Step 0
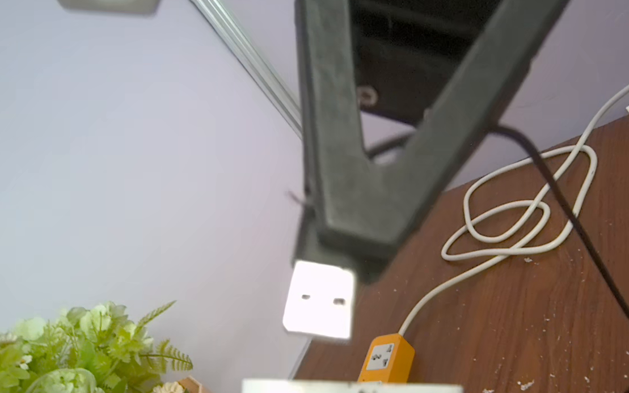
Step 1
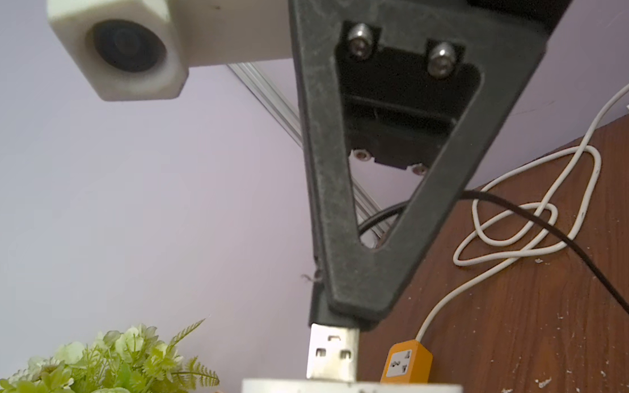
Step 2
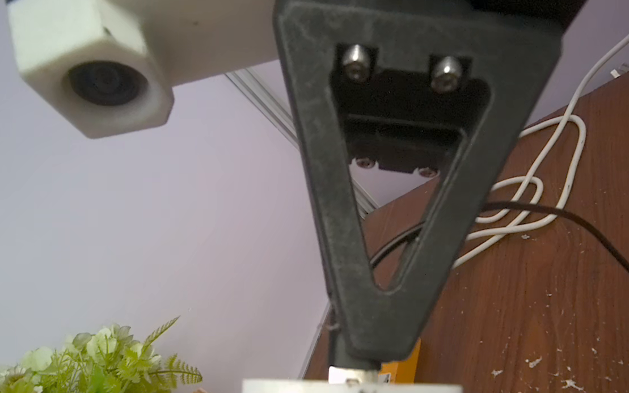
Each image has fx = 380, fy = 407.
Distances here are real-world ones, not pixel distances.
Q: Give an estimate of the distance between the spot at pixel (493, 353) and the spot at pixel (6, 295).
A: 0.537 m
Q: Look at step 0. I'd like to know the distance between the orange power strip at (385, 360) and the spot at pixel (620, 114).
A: 0.435 m
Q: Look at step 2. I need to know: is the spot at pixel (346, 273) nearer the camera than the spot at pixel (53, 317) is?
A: yes
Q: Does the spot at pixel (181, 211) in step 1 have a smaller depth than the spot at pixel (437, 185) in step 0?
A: no
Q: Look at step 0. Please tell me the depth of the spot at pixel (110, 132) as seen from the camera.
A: 0.572 m
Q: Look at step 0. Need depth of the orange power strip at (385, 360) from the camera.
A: 0.417 m
